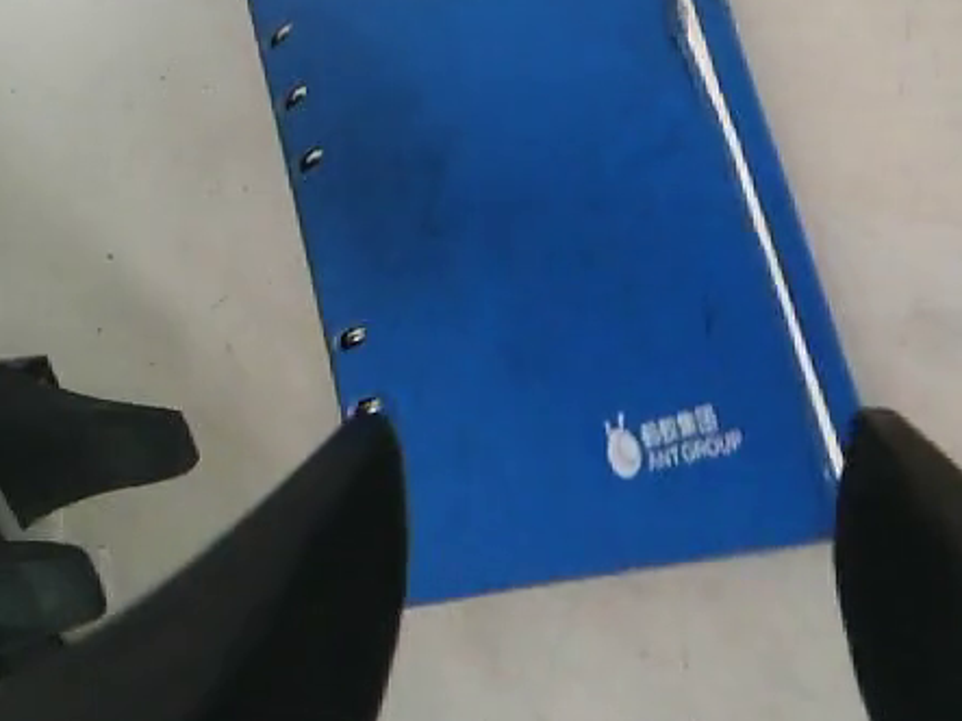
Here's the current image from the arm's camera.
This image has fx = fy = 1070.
fingers closest to the small white logo seen at (626, 454) or the blue cover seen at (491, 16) = small white logo
